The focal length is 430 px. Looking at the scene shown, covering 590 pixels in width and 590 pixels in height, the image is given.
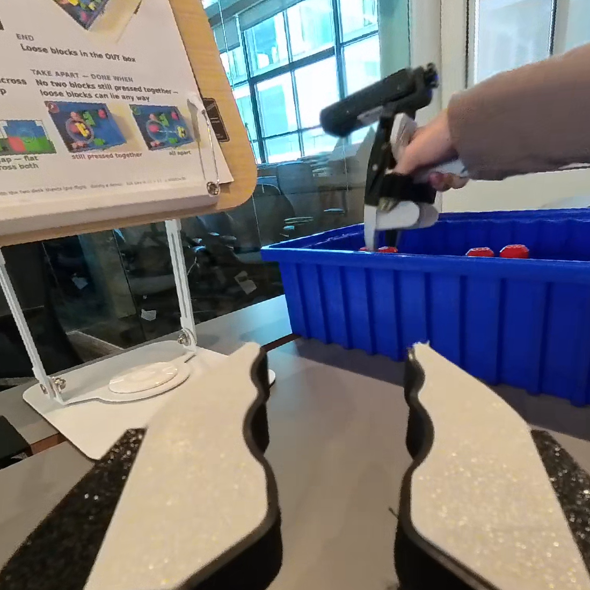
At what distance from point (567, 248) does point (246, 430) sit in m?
0.52

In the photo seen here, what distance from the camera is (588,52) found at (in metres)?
0.33

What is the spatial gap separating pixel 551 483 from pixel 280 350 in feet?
1.34

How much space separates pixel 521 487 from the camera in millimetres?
70

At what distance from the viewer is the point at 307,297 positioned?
1.555 ft

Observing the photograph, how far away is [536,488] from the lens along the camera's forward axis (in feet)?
0.23

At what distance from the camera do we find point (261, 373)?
121 millimetres

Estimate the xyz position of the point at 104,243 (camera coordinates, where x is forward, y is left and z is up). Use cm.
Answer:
(355.7, 140.2, 31.0)

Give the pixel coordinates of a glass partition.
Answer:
(297, 59)

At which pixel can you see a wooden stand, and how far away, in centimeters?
(213,87), 47.5 centimeters

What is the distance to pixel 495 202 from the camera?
4.09 meters

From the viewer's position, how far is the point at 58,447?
1.095ft

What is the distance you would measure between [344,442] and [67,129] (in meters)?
0.31

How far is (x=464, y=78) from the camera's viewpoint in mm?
4141

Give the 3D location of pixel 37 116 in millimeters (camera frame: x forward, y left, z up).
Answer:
(367, 183, 120)
